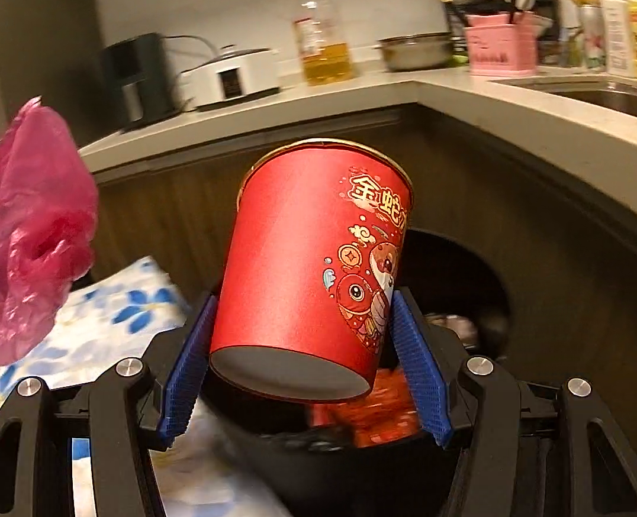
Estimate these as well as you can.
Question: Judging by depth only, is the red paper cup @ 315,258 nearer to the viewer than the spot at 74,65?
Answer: yep

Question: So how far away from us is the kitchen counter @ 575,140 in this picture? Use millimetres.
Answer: 231 millimetres

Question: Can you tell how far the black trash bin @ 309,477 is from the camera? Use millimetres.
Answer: 162 millimetres

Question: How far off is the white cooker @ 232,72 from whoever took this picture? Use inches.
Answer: 34.1 inches

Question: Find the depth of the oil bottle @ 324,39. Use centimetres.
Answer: 91.9 centimetres

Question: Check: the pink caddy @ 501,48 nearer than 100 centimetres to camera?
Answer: yep

